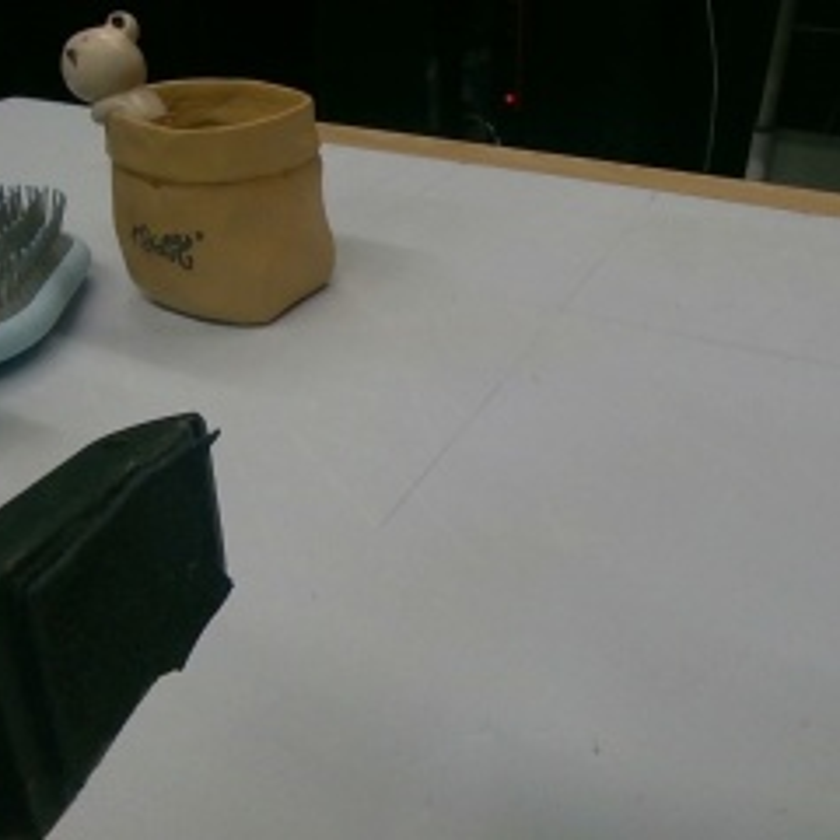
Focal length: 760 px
Q1. What's the minimum gripper opening that fits around the tan bag-shaped pot at (218,201)?
A1. Approximately 80 millimetres.

Q2. What's the depth to the tan bag-shaped pot at (218,201)?
A2. Approximately 269 millimetres.

